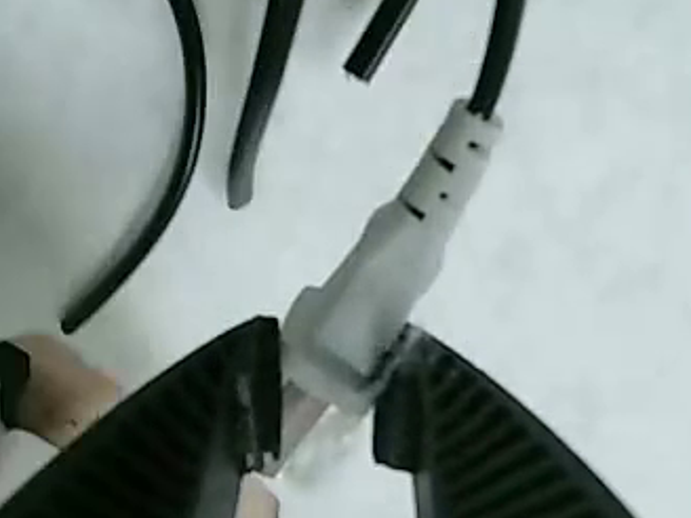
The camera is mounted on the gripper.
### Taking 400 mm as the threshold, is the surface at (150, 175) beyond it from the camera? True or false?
False.

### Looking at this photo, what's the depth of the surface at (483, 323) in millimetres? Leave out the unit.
194

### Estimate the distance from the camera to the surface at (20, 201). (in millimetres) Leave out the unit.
187

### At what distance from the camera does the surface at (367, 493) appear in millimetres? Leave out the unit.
222

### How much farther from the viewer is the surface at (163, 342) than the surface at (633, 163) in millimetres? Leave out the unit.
32

